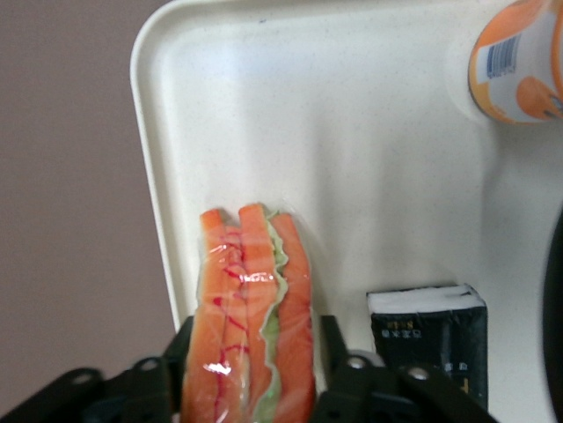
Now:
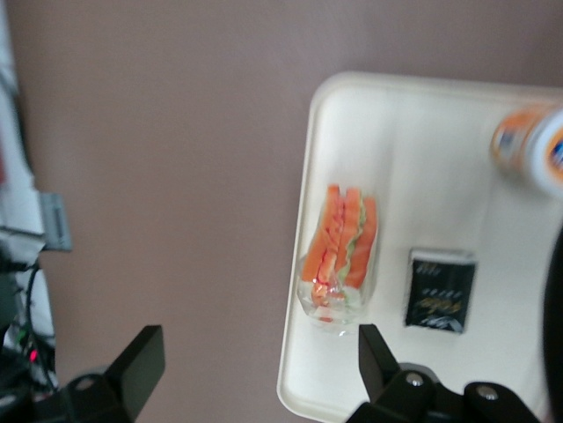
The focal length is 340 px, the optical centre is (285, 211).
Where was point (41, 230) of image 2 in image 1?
out of view
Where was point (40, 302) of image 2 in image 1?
out of view
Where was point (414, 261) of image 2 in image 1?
[375, 318]
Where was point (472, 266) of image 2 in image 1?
[480, 312]
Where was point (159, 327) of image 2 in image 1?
on the gripper
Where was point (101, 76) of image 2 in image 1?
out of view
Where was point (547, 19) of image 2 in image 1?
out of view
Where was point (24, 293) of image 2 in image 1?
out of view
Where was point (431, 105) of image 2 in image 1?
[346, 28]
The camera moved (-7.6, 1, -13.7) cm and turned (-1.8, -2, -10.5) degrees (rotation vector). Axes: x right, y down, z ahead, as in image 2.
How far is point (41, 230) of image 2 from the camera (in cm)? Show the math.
In image 1: out of view, so can't triangulate
Estimated depth ≈ 42.6 cm
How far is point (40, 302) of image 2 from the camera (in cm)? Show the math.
In image 1: out of view, so can't triangulate
Estimated depth ≈ 46.2 cm
